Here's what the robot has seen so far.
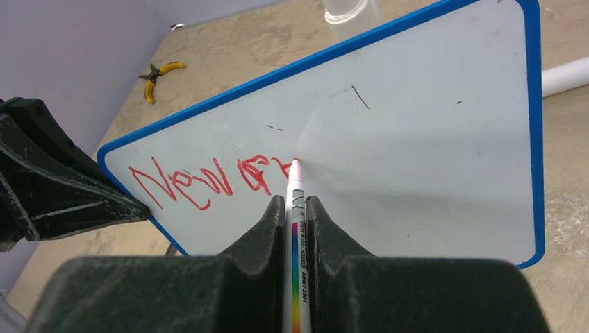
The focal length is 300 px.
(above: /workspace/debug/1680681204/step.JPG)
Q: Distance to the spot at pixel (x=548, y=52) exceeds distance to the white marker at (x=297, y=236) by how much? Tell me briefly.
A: Approximately 20.4 cm.
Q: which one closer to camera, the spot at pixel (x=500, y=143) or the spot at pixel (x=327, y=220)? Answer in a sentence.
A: The spot at pixel (x=327, y=220) is closer.
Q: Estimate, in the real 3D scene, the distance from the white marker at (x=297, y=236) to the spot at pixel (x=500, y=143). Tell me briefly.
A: Approximately 13.9 cm.
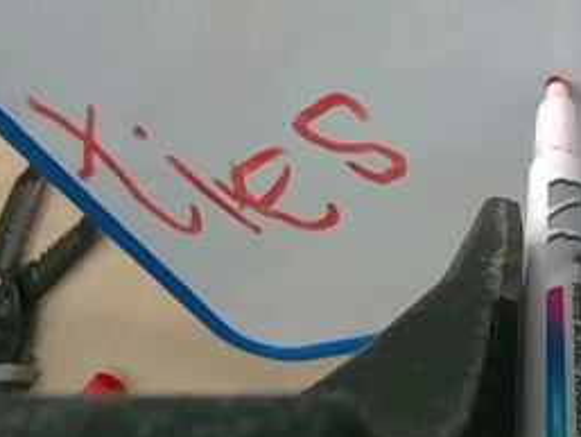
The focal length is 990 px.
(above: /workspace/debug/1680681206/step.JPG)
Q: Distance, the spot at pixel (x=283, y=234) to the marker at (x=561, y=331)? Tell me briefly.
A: Roughly 14.2 cm in a straight line.
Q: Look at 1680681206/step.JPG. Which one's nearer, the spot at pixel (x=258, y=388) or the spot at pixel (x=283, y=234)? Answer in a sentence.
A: That's the spot at pixel (x=283, y=234).
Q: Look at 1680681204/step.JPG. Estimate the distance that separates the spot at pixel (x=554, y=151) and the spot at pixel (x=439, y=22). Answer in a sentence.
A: They're about 22.2 cm apart.
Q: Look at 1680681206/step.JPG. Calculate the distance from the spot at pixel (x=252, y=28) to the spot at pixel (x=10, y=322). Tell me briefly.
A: roughly 22.1 cm
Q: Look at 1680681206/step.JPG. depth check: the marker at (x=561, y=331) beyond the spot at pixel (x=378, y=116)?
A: no
